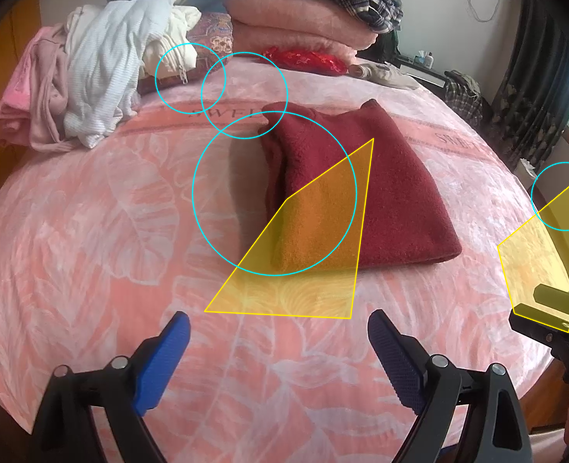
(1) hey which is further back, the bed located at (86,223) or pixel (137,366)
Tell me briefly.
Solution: Farther: the bed located at (86,223)
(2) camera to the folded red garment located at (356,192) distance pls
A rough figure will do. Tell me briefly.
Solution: Around 25cm.
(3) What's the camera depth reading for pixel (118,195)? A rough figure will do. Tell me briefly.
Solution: 29cm from the camera.
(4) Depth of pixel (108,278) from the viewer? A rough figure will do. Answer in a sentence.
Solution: It's about 21cm away.
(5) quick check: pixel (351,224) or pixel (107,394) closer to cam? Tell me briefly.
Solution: Looks like pixel (107,394).
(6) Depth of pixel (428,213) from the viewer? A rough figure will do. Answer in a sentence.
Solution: I'd estimate 24cm.
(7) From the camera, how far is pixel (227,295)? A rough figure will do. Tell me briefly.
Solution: 22cm, roughly.
